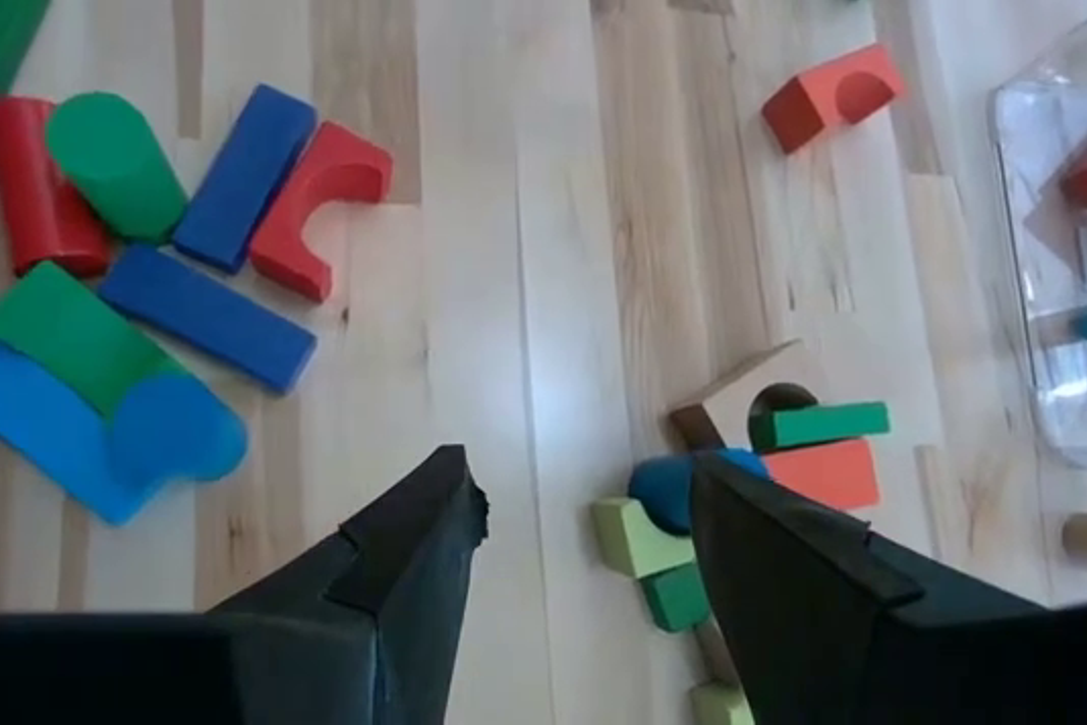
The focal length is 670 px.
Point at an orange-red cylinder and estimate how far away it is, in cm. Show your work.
Location: (53, 225)
Edges: (23, 98), (65, 270)
Span in the image = √((65 - 23)² + (270 - 98)²) = 177 px
Real span ≈ 6.1 cm
Depth = focal length × real span / span in the image = 670 × 6.1 / 177 = 23.1 cm
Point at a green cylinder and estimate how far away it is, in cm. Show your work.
Location: (102, 145)
Edges: (66, 102), (173, 225)
Span in the image = √((173 - 66)² + (225 - 102)²) = 163 px
Real span ≈ 5.2 cm
Depth = focal length × real span / span in the image = 670 × 5.2 / 163 = 21.4 cm
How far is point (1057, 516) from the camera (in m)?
0.348
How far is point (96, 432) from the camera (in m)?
0.228
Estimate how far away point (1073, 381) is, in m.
0.368
